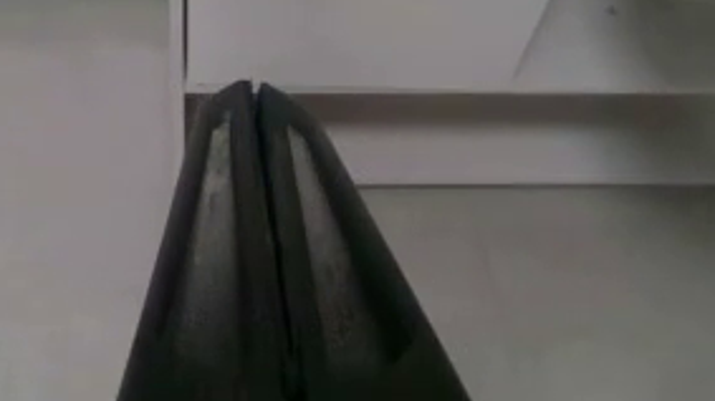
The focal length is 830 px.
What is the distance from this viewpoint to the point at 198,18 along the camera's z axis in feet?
1.946

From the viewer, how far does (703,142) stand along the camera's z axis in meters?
0.879

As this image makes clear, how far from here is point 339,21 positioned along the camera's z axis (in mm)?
617

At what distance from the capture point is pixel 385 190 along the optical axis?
818 millimetres

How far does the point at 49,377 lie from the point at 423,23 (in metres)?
0.415

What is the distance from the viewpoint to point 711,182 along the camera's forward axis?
89.1 centimetres

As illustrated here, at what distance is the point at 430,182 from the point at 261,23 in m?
0.285

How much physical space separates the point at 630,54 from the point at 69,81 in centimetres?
53.2

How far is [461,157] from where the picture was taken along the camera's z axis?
0.837 m

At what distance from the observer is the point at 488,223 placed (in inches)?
32.67

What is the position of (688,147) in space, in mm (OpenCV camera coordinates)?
(312, -54, 879)

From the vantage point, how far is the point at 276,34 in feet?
2.026

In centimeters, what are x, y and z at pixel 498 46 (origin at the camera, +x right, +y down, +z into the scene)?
(10.4, -11.9, 66.2)

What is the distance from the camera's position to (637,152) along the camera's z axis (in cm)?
87.2

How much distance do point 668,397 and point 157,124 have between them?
51.6cm

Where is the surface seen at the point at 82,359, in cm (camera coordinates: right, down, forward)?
(-23.4, 13.6, 67.8)

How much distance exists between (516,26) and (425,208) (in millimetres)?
233

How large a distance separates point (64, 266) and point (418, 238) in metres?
0.330
